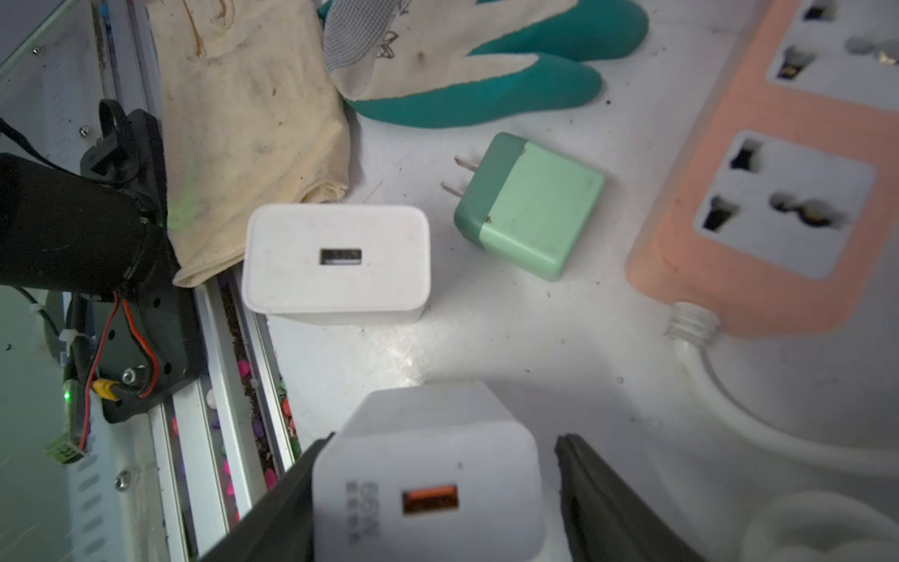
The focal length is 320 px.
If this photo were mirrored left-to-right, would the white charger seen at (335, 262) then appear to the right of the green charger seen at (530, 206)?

yes

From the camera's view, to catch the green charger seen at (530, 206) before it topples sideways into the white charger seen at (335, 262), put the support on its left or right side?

left

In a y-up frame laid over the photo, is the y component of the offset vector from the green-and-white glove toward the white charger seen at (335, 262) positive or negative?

negative

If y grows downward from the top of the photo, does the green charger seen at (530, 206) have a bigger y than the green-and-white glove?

yes

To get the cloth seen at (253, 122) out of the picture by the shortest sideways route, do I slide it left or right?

left

